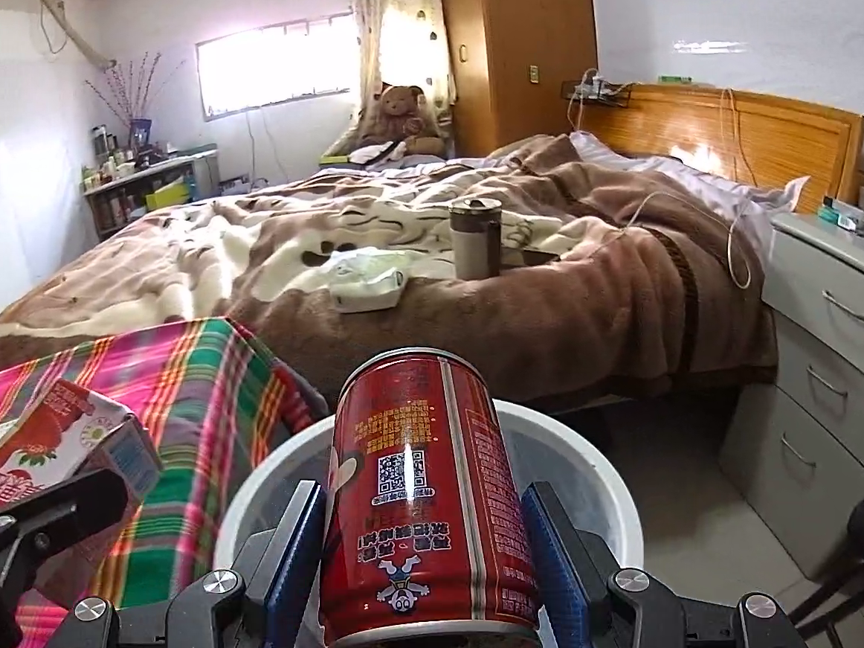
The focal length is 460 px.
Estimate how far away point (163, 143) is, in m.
2.172
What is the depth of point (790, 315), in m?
0.575
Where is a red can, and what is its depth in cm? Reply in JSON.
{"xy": [427, 596], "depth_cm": 7.4}
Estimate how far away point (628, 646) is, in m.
0.062
